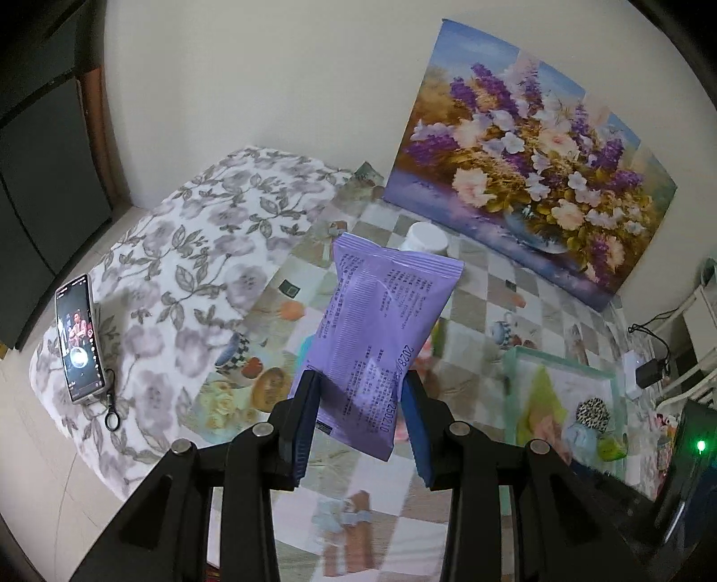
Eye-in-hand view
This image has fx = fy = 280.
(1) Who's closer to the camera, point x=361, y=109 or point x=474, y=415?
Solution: point x=474, y=415
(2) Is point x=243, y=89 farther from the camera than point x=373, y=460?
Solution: yes
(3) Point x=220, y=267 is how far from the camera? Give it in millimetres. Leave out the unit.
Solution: 357
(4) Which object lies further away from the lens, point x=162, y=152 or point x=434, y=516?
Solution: point x=162, y=152
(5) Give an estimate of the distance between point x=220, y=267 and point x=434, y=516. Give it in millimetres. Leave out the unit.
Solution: 419
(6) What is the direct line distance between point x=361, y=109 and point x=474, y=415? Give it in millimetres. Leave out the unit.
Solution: 598
